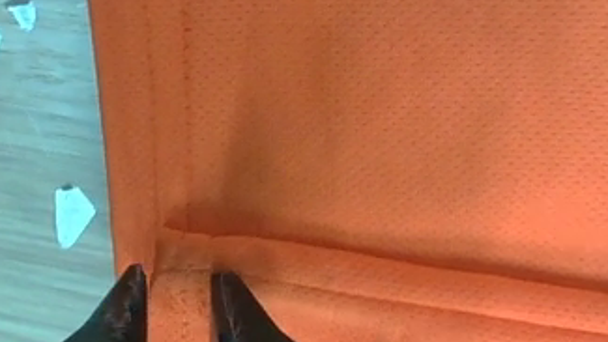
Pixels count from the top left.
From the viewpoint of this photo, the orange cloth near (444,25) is 122 mm away.
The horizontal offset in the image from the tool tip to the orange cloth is 45 mm to the right.
